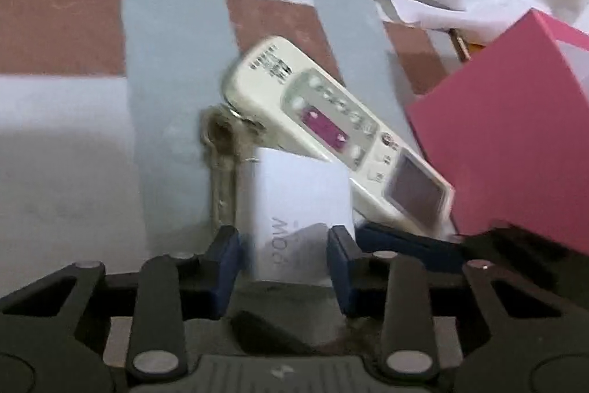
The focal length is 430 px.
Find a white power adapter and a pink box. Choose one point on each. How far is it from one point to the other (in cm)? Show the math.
White power adapter: at (291, 198), depth ≈ 17.1 cm
Pink box: at (545, 138), depth ≈ 19.6 cm
Offset in the image plane ≈ 13.6 cm
Depth offset = 19.6 - 17.1 = 2.5 cm
Distance = sqrt(offset in the image plane^2 + depth offset^2) = sqrt(13.6^2 + 2.5^2) = 13.8 cm
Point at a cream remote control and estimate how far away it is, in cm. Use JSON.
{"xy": [275, 85], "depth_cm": 21.3}
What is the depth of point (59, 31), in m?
0.187
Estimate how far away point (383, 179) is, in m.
0.219
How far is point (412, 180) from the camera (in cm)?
23.0
